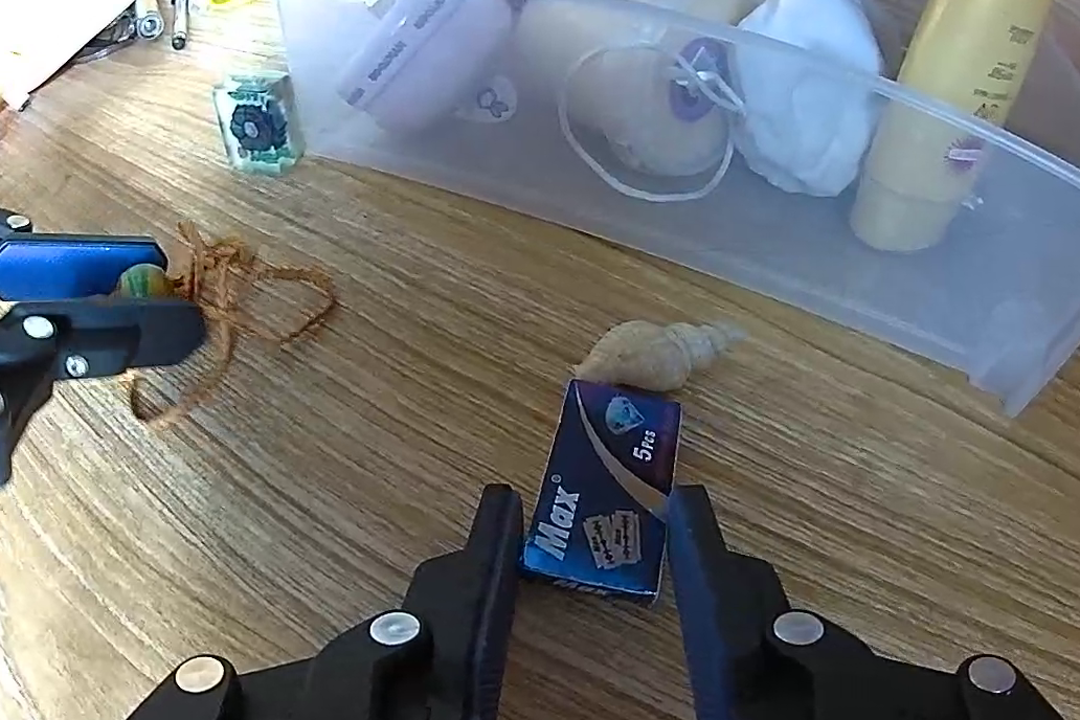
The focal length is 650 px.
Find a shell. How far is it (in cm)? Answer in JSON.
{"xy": [642, 354], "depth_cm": 15.1}
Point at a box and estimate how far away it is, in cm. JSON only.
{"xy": [601, 510], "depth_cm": 12.6}
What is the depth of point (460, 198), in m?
0.200
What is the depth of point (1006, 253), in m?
0.134
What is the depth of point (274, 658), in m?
0.105
